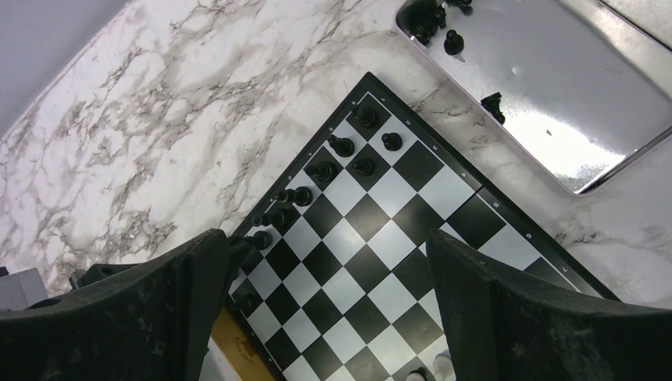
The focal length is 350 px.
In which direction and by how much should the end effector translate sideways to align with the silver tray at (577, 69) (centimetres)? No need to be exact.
18 cm to the right
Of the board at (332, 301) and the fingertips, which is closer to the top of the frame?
The fingertips
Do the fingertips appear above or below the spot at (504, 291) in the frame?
Above
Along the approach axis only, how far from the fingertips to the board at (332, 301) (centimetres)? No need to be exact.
About 5 cm
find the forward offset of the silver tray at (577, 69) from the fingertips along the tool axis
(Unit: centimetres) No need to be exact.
About 15 cm
